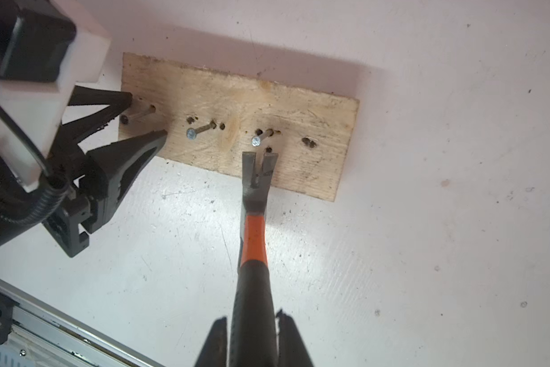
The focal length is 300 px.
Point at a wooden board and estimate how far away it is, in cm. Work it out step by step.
Position in the image: (248, 104)
Edge pixels: (221, 172), (242, 76)
Apparent size = sqrt((242 - 221)^2 + (172 - 76)^2) = 98 px
Actual size: about 7.8 cm
Distance = focal length * actual size / apparent size = 300 * 7.8 / 98 = 23.9 cm
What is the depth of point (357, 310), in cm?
30.6
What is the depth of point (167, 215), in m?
0.329
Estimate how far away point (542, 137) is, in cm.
24.1
